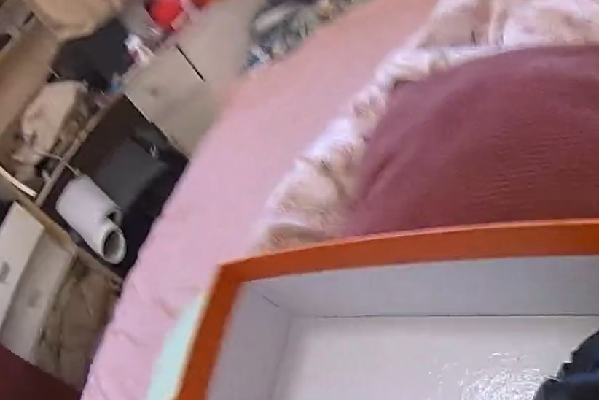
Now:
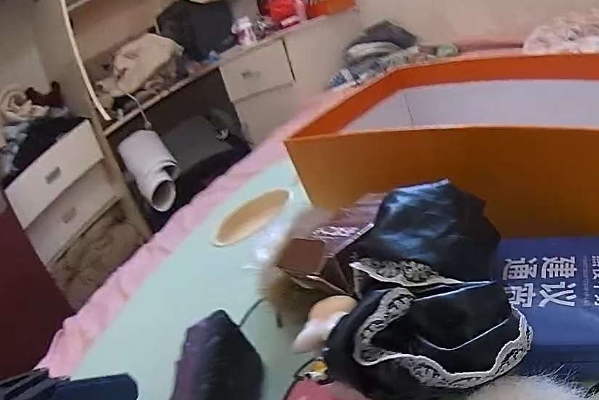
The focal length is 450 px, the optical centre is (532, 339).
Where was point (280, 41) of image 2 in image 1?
[175, 47]
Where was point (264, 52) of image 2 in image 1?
[163, 64]
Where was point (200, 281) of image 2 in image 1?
out of view
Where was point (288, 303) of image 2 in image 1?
out of view
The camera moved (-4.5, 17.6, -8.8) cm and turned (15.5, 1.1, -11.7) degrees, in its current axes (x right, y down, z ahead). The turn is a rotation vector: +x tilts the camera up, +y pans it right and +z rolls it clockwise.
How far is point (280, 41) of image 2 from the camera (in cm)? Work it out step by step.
Match in image 1: (175, 47)
Lens distortion: too large to triangulate
Depth by eye ≈ 103.0 cm
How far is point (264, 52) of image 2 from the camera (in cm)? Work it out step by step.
Match in image 1: (163, 64)
Lens distortion: too large to triangulate
Depth by eye ≈ 106.0 cm
